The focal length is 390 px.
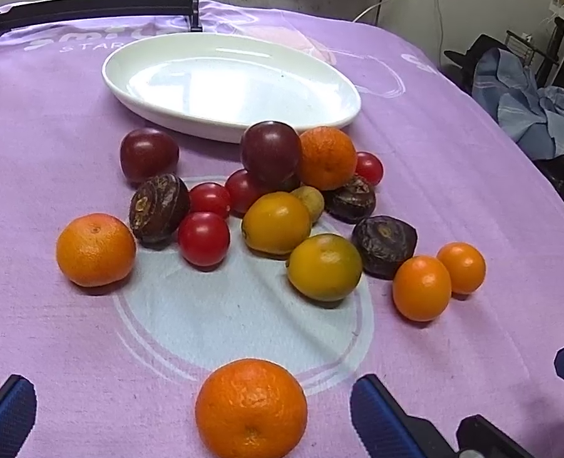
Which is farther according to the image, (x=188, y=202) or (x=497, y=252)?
(x=497, y=252)

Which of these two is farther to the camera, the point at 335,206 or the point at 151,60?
the point at 151,60

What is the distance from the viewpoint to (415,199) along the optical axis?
32.2cm

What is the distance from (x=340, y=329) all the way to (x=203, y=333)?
76 millimetres

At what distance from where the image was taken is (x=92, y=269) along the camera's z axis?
17.3 centimetres

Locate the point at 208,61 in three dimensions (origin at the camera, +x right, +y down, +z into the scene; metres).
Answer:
(-0.078, -0.203, 0.428)

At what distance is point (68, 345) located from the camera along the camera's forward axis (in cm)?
16.2

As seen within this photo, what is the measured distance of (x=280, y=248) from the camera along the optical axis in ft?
0.741

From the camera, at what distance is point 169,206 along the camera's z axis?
0.208 metres

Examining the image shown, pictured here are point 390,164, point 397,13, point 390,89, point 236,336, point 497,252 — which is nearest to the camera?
point 236,336

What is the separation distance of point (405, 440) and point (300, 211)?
0.160 metres

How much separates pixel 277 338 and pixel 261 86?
30.0cm

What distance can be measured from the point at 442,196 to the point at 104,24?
538mm

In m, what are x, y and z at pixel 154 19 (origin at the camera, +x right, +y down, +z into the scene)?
(-0.185, -0.349, 0.539)

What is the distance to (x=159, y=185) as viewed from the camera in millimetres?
214

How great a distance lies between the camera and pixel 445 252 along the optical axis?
250mm

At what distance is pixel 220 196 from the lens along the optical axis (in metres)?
0.231

